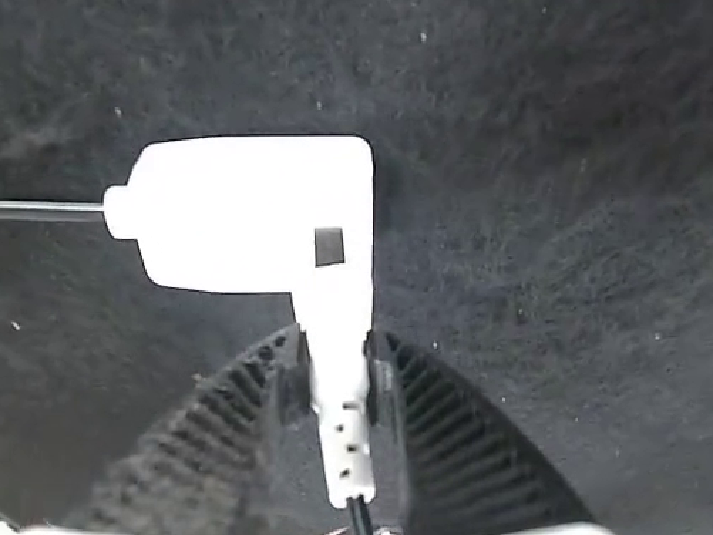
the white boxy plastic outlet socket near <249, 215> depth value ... 13 cm.
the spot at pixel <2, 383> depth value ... 20 cm.
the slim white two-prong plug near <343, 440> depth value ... 12 cm.
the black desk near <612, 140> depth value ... 13 cm.
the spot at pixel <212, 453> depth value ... 10 cm.
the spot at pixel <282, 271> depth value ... 14 cm.
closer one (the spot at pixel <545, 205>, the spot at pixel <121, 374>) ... The spot at pixel <545, 205>.
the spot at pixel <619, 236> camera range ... 15 cm.
